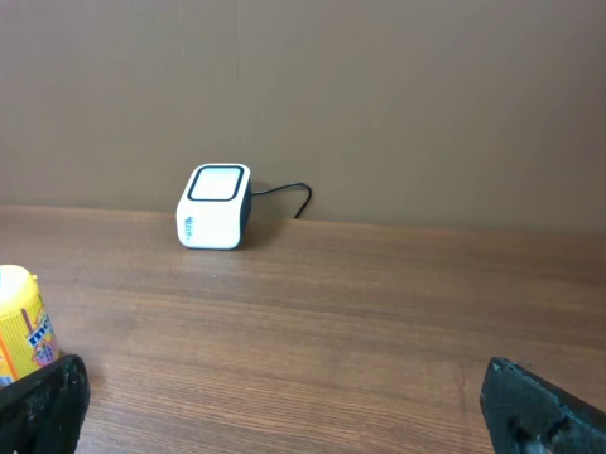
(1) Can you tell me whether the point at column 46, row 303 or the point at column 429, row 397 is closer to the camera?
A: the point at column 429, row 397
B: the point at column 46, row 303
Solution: A
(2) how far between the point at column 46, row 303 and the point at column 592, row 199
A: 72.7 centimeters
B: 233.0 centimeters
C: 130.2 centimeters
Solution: A
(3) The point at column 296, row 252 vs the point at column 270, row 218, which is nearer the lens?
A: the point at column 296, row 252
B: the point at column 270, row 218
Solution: A
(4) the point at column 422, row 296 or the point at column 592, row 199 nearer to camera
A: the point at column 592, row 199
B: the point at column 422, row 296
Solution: B
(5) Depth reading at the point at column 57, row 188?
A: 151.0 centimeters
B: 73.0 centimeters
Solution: B
